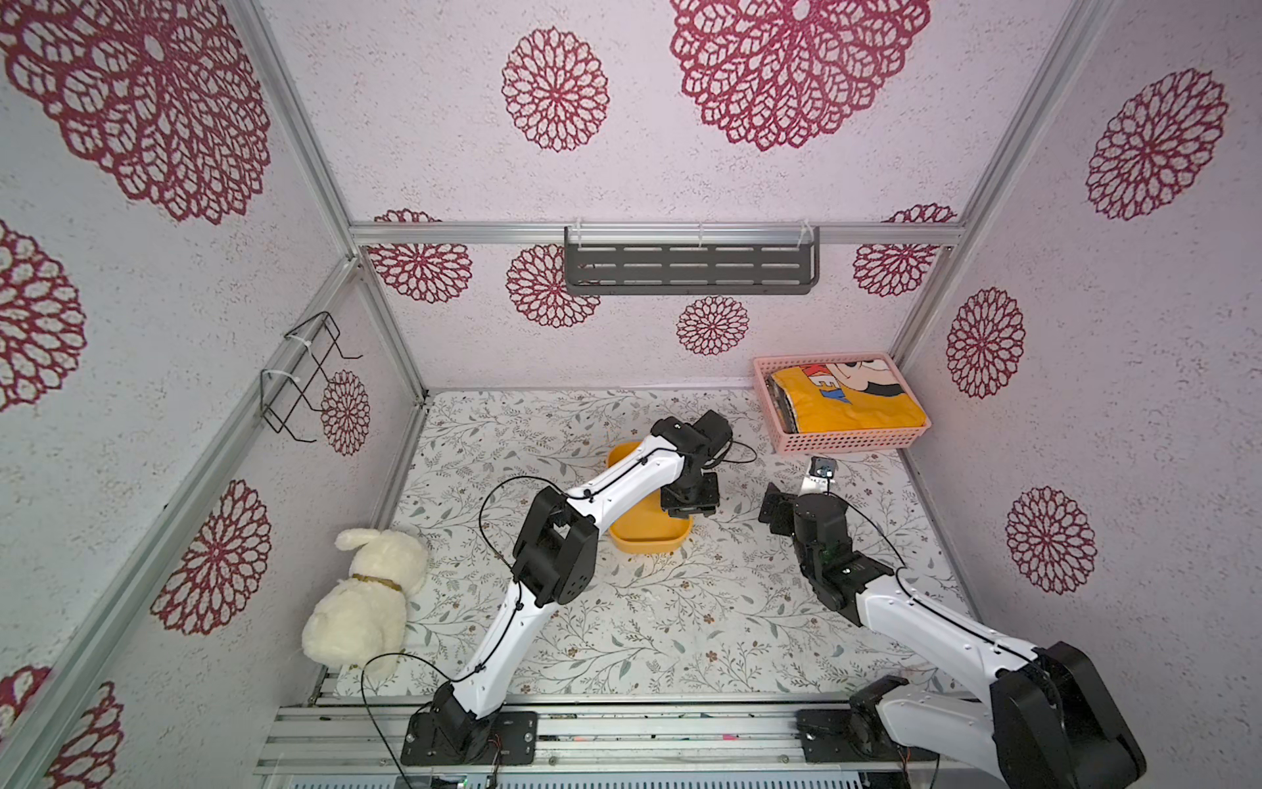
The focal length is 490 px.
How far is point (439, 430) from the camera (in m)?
1.173
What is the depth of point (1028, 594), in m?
0.833
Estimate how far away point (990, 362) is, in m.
0.925
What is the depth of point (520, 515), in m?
1.015
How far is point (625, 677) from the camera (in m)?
0.818
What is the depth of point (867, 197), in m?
0.926
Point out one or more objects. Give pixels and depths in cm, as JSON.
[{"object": "pink plastic basket", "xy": [784, 442], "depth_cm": 107.0}, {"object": "yellow cartoon folded shirt", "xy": [841, 396], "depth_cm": 112.1}]
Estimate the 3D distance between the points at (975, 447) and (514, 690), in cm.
96.8
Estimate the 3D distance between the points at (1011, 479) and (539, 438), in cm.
93.7
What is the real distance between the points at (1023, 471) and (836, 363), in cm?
45.7
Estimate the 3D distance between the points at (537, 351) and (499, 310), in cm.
13.6
